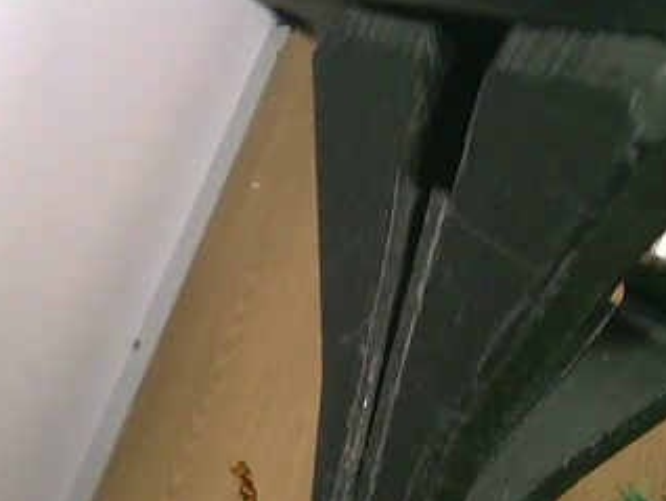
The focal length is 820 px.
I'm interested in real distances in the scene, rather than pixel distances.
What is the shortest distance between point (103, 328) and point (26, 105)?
0.560 ft

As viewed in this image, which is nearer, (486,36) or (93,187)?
(486,36)

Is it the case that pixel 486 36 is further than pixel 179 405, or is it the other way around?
pixel 179 405

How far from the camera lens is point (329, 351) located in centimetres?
10.6

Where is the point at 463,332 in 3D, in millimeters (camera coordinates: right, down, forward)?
(14, 9, 90)

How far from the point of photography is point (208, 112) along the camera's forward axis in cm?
72.6

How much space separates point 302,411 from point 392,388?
0.433 m

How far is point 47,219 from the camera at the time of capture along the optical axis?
0.556m

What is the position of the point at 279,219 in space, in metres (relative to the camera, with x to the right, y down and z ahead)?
(-0.041, -0.023, 0.634)

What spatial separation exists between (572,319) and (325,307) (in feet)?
0.106

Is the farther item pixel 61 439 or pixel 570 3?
pixel 61 439

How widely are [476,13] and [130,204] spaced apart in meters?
0.572

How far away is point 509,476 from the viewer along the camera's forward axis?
0.371 feet

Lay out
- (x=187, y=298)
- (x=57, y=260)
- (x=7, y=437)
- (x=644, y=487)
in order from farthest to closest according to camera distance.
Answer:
(x=187, y=298)
(x=57, y=260)
(x=7, y=437)
(x=644, y=487)

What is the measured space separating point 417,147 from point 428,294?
17 mm

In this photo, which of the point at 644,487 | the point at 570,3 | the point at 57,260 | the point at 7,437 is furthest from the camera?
the point at 57,260

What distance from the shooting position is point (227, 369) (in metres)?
0.565

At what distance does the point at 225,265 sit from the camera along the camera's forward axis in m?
0.626

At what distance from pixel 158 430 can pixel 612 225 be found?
516 mm

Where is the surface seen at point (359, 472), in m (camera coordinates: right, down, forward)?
(0.003, 0.029, 0.104)

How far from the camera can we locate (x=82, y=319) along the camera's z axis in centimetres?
58.7

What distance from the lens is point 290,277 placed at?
0.595 metres

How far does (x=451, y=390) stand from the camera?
0.299 feet
